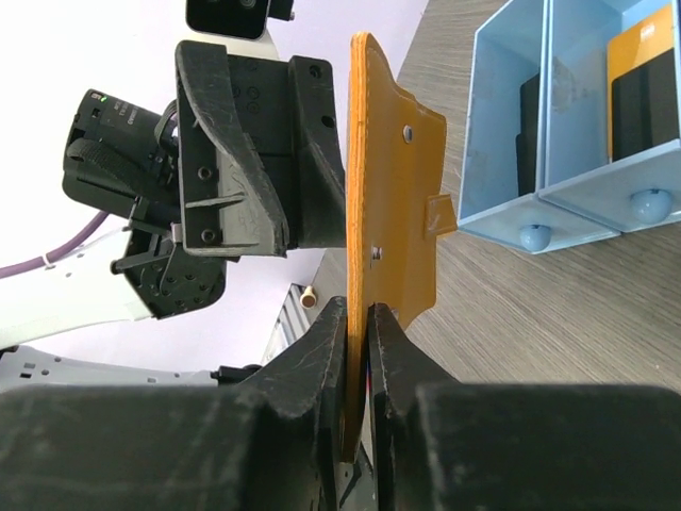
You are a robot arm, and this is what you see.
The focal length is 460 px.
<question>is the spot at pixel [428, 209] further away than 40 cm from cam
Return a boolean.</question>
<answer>false</answer>
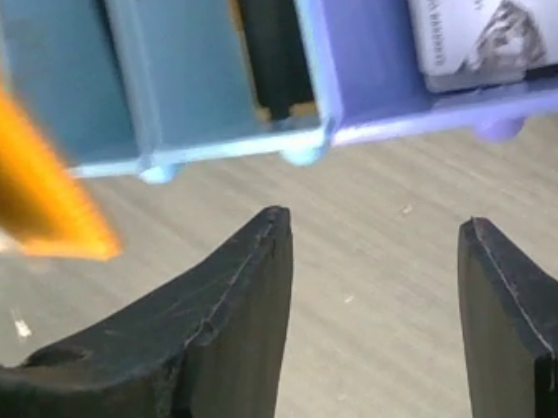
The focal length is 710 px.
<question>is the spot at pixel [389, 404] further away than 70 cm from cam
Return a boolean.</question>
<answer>false</answer>
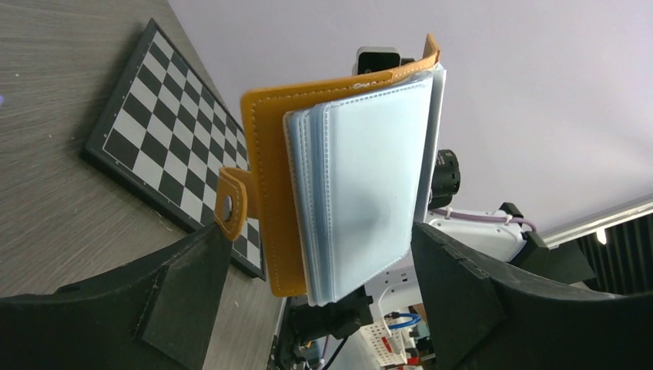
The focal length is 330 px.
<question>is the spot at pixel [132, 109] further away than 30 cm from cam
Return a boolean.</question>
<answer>true</answer>
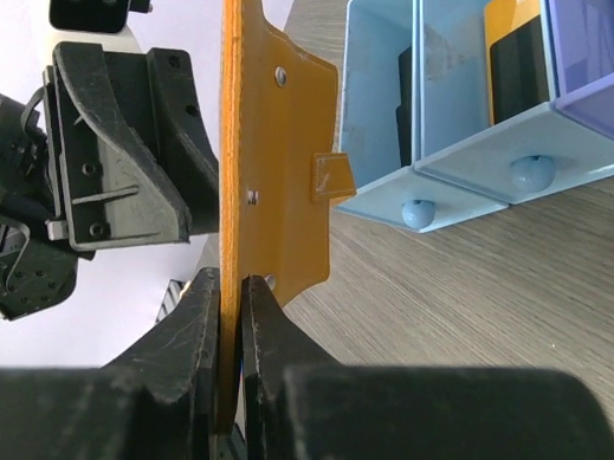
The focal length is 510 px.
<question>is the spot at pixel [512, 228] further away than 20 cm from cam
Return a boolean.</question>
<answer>true</answer>
